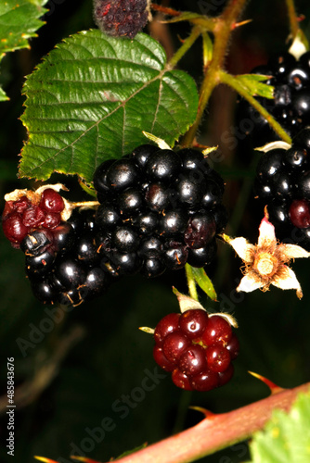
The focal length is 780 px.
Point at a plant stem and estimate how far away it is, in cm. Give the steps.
Pixel: (254, 104)
Opposite edges: (221, 70), (290, 143)
Apparent size = sqrt((290 - 221)^2 + (143 - 70)^2) = 100 px
Physical size ≈ 1.8 cm
Distance from the camera = focal length * physical size / apparent size = 780 * 1.8 / 100 = 14.0 cm
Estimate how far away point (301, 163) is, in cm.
12.1
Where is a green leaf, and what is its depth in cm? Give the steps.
Pixel: (101, 104)
Opposite edges: (23, 148), (185, 72)
Apparent size = sqrt((185 - 23)^2 + (148 - 72)^2) = 179 px
Physical size ≈ 3.1 cm
Distance from the camera = focal length * physical size / apparent size = 780 * 3.1 / 179 = 13.5 cm
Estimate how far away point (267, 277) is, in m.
0.12
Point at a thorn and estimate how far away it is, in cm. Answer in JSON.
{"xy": [267, 382], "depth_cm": 12.0}
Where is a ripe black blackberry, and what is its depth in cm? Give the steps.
Pixel: (158, 210)
Opposite edges: (99, 251), (215, 172)
Apparent size = sqrt((215 - 99)^2 + (251 - 172)^2) = 140 px
Physical size ≈ 2.1 cm
Distance from the camera = focal length * physical size / apparent size = 780 * 2.1 / 140 = 11.7 cm
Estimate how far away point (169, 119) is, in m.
0.14
